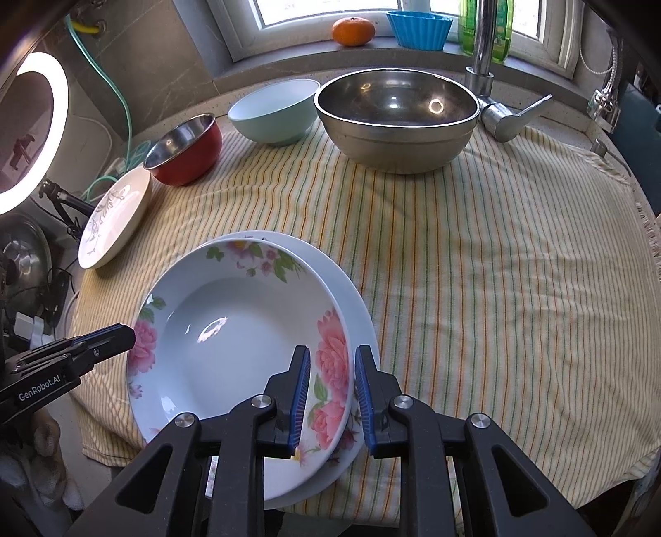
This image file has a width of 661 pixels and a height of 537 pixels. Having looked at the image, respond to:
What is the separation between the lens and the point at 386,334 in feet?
0.552

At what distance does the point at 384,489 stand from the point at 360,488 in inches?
0.66

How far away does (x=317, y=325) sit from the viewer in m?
0.149

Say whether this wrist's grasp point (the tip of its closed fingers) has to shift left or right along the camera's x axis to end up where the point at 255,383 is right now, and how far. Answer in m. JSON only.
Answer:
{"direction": "left", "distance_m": 0.053}

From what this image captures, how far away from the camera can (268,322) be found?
0.172m

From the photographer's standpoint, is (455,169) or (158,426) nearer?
(158,426)

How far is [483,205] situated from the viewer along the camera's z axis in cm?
19.1

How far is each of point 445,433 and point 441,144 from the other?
0.586 ft

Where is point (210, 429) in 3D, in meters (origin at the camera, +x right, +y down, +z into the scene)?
(-0.039, 0.046, 0.067)

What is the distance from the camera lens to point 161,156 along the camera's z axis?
25.9 cm

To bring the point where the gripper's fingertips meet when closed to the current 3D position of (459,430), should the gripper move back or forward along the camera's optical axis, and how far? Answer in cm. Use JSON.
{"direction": "back", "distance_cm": 6.4}

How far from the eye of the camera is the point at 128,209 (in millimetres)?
292

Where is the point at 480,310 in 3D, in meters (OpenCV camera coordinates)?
(0.107, 0.017, 0.162)

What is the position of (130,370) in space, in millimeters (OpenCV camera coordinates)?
(-159, 66, 148)

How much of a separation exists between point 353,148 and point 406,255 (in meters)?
0.094

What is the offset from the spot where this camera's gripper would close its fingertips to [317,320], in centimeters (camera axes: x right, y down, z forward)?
(-1.0, -1.7, 2.0)

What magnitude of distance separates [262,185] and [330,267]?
0.435 ft

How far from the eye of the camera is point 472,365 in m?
0.149

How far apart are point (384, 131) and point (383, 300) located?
0.119 meters

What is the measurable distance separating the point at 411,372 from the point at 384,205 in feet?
0.433

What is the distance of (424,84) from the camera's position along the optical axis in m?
0.184

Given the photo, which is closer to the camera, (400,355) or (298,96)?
(400,355)

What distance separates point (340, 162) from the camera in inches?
9.09

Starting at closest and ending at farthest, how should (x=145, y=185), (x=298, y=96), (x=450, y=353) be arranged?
(x=450, y=353), (x=298, y=96), (x=145, y=185)

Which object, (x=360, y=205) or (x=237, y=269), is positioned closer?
(x=237, y=269)

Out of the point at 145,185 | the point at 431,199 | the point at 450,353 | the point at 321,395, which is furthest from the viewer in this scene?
the point at 145,185

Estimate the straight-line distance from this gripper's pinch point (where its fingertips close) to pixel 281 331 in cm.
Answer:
5.1
